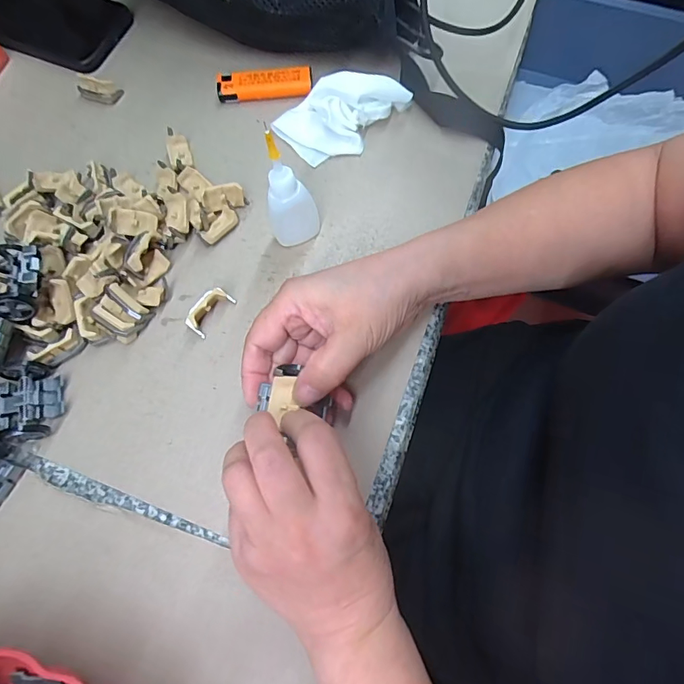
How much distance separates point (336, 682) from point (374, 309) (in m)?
0.18

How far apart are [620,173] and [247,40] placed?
1.041ft

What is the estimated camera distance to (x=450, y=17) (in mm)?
475

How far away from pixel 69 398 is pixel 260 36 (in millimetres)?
327

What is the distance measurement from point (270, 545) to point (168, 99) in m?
0.38

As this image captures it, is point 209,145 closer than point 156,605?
No

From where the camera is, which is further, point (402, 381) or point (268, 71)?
point (268, 71)

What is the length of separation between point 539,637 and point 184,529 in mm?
202

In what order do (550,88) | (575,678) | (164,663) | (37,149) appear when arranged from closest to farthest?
(575,678) < (164,663) < (37,149) < (550,88)

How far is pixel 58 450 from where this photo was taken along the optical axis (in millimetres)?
292

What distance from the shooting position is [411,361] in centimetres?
30.5

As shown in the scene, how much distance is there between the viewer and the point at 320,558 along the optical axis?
0.638 ft

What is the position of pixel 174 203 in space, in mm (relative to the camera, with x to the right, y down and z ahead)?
(-125, -104, 332)

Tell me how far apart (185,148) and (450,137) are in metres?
0.22

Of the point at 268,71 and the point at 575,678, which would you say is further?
the point at 268,71

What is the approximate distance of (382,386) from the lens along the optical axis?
0.30 m

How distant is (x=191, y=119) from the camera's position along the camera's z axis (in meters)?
0.38

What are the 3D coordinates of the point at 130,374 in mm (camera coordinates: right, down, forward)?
(-147, 23, 310)

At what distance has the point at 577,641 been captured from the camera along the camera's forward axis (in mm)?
183

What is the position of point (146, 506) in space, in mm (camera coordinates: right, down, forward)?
(-123, 104, 281)

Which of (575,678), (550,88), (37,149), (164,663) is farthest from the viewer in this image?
(550,88)

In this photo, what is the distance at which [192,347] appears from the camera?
313 millimetres

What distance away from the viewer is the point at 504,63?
1.257 ft
